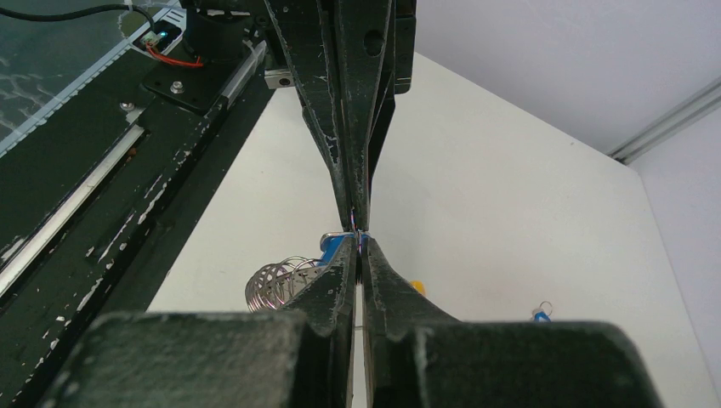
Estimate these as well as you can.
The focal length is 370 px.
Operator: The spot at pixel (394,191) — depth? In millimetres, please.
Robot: approx. 455 mm
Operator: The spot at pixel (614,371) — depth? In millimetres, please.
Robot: approx. 31 mm
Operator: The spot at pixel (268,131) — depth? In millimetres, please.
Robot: approx. 426 mm
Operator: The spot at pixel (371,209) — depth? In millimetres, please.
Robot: approx. 426 mm
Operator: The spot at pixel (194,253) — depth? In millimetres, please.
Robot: approx. 323 mm
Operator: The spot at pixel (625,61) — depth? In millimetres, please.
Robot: approx. 652 mm
